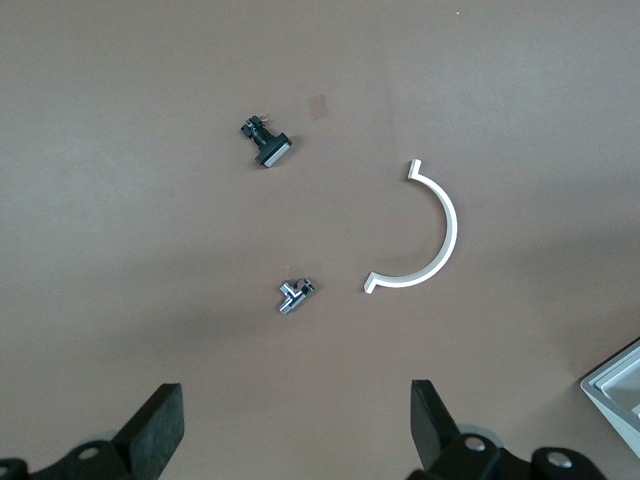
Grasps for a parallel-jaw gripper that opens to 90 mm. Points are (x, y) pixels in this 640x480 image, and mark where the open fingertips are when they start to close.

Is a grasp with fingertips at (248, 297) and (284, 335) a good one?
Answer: No

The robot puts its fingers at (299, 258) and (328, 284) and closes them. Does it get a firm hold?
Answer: No

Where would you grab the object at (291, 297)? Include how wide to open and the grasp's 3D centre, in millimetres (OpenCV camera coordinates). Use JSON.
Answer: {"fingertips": [[277, 278], [304, 305]], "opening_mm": 55, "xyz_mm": [-46, 69, 560]}

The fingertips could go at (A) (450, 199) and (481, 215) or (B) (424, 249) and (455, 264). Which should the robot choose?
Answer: B

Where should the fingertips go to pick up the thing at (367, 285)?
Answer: [[435, 243], [456, 250]]

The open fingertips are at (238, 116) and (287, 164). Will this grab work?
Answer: Yes

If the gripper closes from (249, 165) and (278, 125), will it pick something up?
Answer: Yes

